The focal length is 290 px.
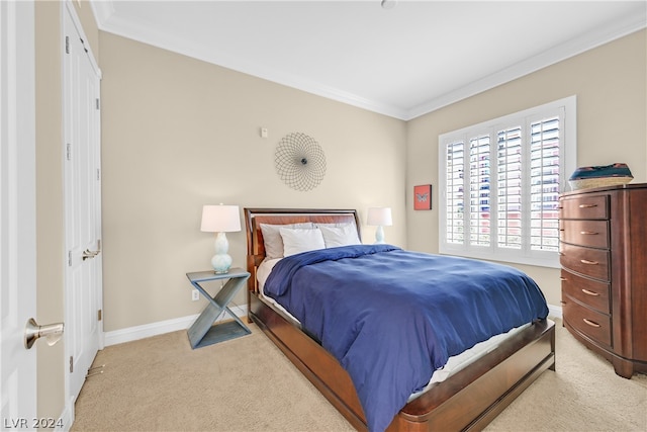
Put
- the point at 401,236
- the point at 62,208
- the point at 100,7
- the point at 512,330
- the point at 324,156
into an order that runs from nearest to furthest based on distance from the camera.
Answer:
the point at 62,208
the point at 512,330
the point at 100,7
the point at 324,156
the point at 401,236

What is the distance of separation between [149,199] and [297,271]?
1.62 meters

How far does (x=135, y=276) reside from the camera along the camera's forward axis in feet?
8.71

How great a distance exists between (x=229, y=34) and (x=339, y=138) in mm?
1838

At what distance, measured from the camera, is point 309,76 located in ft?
11.8

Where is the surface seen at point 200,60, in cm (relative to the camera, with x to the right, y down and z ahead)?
(-129, -164, 300)

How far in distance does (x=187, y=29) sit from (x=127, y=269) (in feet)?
7.65

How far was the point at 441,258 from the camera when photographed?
257cm

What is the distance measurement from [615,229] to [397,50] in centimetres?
249

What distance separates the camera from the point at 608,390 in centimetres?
186

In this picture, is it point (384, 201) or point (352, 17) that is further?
point (384, 201)

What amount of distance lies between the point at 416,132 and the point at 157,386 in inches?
182

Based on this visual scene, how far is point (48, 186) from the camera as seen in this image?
1340 millimetres

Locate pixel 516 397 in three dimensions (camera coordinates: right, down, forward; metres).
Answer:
(1.18, 1.11, 1.74)

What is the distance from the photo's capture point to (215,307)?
2.63 meters

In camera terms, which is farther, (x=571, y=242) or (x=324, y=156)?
(x=324, y=156)

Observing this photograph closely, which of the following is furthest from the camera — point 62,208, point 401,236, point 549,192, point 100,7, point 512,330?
point 401,236

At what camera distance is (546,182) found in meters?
3.13

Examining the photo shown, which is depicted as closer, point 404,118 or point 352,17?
point 352,17

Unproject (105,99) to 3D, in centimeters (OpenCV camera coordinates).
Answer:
(-193, -103, 253)

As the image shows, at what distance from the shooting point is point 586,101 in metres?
2.88

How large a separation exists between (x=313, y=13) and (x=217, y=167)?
1.74 m

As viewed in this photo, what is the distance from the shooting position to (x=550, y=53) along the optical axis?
121 inches
